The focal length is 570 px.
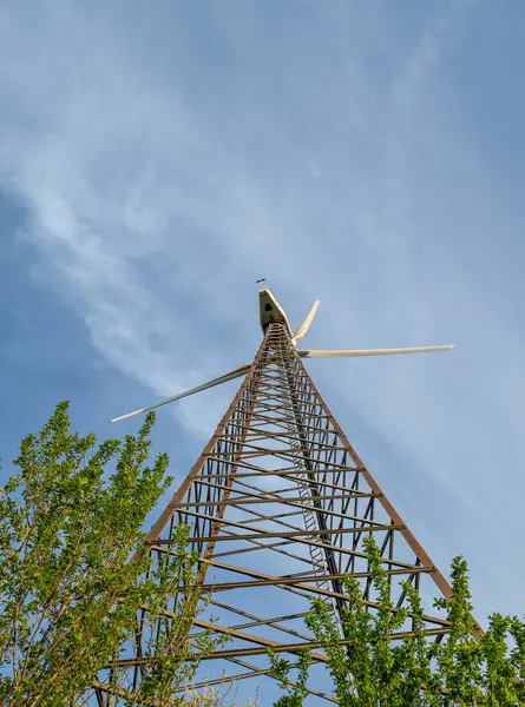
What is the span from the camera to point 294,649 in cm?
585

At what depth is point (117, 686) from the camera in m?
4.91

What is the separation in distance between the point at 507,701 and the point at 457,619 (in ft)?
2.64

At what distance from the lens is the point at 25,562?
5504 mm

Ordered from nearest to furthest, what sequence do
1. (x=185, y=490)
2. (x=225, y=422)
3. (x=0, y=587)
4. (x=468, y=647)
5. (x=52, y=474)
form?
(x=468, y=647) → (x=0, y=587) → (x=52, y=474) → (x=185, y=490) → (x=225, y=422)

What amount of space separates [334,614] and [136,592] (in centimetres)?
481

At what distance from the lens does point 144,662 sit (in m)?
5.05

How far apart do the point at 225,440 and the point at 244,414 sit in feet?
6.34

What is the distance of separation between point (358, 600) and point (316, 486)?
6409 mm

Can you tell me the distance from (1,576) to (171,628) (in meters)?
1.67

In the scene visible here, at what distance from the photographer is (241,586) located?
697 cm

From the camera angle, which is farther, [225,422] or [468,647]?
[225,422]

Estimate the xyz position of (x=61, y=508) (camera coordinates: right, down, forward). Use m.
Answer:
(-2.21, 1.71, 6.31)

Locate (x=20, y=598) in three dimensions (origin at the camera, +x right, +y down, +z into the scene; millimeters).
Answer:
(-2218, 2245, 5250)

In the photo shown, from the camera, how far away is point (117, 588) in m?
5.34

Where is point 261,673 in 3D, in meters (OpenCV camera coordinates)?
(-0.01, 3.60, 6.44)

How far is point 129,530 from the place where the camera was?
6180 millimetres

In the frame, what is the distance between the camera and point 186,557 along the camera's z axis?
5.44m

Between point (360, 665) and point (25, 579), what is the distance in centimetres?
310

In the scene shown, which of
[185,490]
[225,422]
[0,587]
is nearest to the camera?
[0,587]

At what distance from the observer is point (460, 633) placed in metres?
4.70
